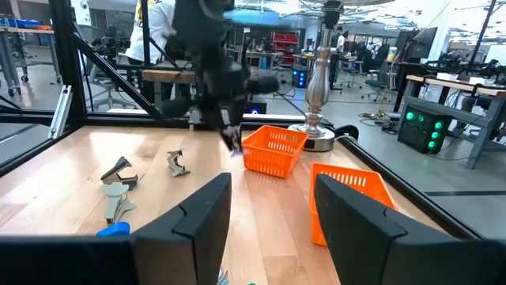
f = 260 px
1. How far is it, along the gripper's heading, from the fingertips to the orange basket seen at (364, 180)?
11.3 inches.
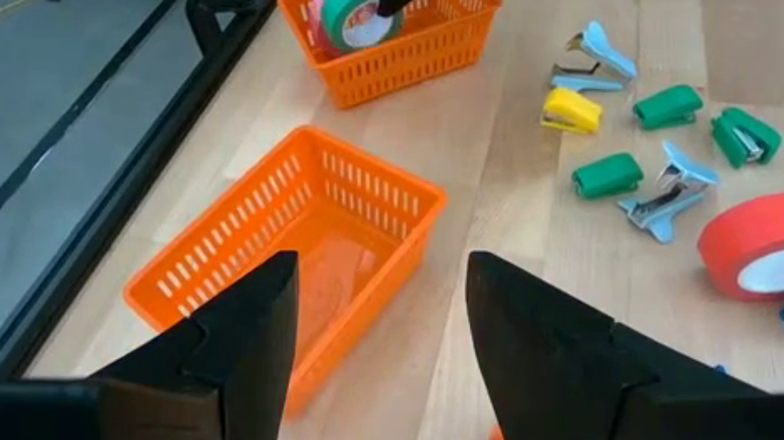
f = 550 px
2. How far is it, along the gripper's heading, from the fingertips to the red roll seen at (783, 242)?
4.9 inches.
